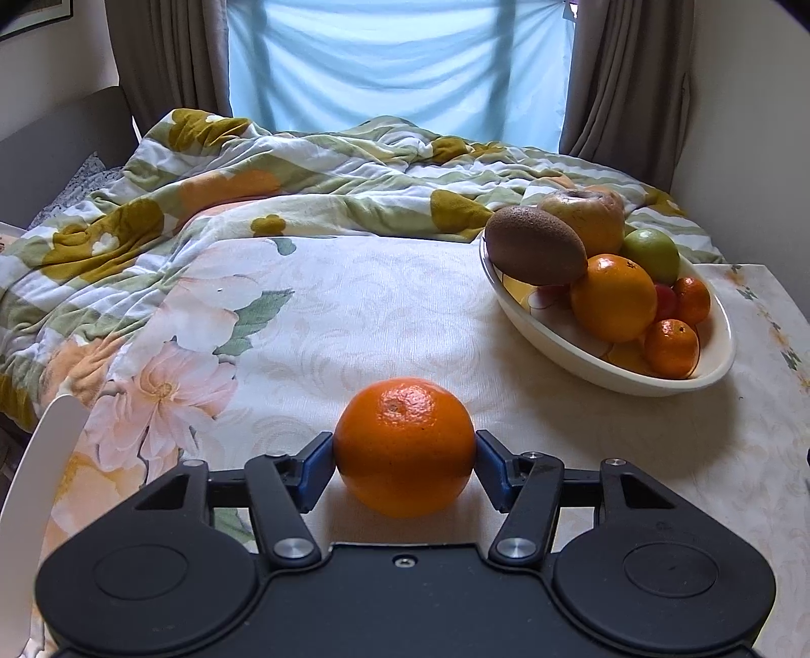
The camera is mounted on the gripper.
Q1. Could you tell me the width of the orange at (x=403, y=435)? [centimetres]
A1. Just about 5.0 cm.

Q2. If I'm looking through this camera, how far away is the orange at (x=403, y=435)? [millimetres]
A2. Looks like 122 mm.

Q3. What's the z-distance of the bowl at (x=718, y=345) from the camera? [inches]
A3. 7.4 in from the camera.

